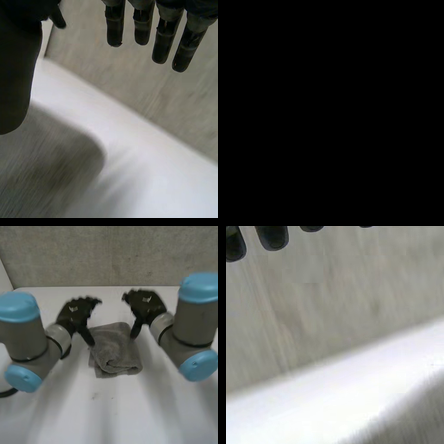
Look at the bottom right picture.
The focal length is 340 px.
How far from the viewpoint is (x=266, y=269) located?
2.014 ft

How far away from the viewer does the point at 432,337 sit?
684 millimetres

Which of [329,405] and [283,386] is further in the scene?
[283,386]

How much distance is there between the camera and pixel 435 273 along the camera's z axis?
75.0 centimetres

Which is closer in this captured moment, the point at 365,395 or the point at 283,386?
the point at 365,395

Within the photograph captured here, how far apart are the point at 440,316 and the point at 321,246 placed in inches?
12.57

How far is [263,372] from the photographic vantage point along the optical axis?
2.067 ft

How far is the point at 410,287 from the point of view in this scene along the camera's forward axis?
0.728m

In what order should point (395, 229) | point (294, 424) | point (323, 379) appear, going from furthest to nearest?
point (395, 229) → point (323, 379) → point (294, 424)

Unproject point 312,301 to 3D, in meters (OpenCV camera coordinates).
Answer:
(-0.040, -0.062, 0.651)

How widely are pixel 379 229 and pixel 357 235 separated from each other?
2.04 inches

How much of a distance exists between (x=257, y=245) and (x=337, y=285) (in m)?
0.159

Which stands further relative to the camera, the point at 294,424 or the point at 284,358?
the point at 284,358

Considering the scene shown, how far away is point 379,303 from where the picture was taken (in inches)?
27.68

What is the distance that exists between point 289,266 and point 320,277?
0.060 m

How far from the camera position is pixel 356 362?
0.627 metres

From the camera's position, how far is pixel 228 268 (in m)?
0.591

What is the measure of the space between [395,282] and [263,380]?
33.2cm

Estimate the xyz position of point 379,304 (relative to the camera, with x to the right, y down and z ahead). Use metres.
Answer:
(0.095, -0.063, 0.705)

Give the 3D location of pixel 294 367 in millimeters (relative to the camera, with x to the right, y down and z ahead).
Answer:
(-74, 62, 650)

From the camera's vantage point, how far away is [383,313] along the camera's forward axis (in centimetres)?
70.9

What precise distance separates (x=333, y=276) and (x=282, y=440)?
345mm

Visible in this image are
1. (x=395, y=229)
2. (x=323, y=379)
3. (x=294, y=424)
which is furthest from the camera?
(x=395, y=229)
